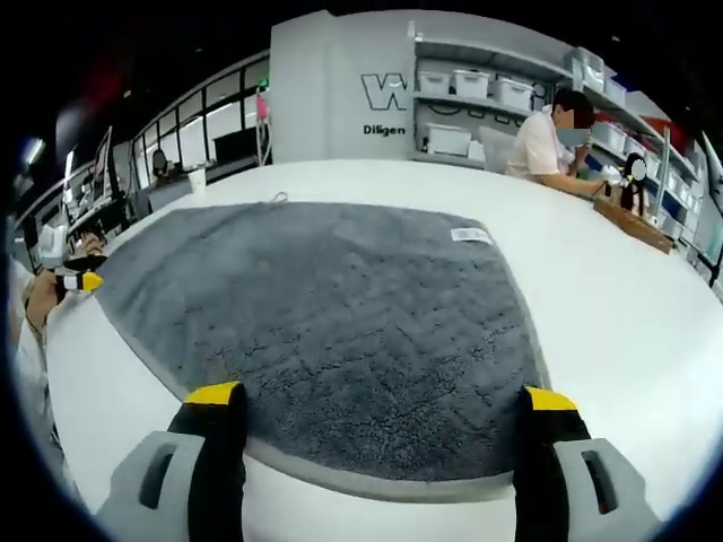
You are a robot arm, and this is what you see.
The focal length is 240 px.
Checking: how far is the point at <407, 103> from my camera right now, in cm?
The camera is 200.9 cm from the point at <407, 103>.

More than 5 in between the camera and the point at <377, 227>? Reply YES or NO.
YES.

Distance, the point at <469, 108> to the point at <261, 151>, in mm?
Roughly 2405 mm in a straight line.

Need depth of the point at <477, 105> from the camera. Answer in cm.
Roughly 152.5 cm.

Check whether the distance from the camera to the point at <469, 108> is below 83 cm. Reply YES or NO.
NO.

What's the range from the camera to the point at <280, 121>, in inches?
I'd say 85.6 in.

